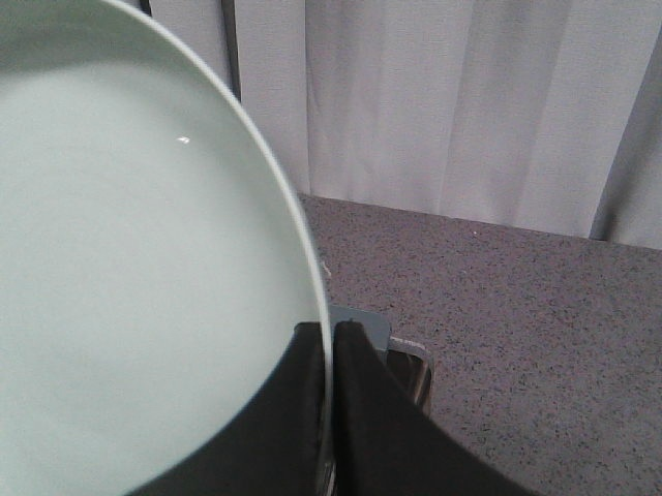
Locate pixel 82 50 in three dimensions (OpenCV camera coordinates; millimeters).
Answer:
(-69, -50, 142)

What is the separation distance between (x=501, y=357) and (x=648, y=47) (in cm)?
27.5

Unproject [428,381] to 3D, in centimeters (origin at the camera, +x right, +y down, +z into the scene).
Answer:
(7.4, 11.6, 39.3)

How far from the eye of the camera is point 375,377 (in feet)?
0.296

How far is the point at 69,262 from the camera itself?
0.155 metres

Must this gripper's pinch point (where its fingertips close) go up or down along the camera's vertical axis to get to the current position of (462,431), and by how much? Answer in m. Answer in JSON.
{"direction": "down", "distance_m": 0.111}

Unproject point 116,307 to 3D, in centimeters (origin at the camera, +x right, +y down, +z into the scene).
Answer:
(-6.4, 2.3, 15.2)

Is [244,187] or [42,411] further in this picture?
[42,411]

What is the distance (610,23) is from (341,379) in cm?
42.7

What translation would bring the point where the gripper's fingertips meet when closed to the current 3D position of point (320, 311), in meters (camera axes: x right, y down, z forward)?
(-0.003, -0.012, -0.006)

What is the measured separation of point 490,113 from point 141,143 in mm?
402

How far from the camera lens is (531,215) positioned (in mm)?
528

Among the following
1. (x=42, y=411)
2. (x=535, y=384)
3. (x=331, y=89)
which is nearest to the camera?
(x=42, y=411)

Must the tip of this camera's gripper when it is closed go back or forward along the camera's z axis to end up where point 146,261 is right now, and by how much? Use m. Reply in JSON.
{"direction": "forward", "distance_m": 0.027}

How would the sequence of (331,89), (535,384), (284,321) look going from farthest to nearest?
(331,89), (535,384), (284,321)

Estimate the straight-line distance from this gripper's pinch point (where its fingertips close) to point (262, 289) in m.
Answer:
0.029

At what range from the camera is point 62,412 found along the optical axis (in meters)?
0.160

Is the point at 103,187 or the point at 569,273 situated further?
the point at 569,273

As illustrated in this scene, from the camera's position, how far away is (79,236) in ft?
0.501

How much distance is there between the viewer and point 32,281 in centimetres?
15.9

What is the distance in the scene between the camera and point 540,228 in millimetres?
534

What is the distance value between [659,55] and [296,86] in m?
0.313

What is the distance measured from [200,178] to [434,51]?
364mm

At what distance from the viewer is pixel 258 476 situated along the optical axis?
60 millimetres

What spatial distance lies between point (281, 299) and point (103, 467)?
0.080 meters

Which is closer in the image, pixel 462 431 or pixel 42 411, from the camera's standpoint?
pixel 42 411

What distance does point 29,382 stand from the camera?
162mm
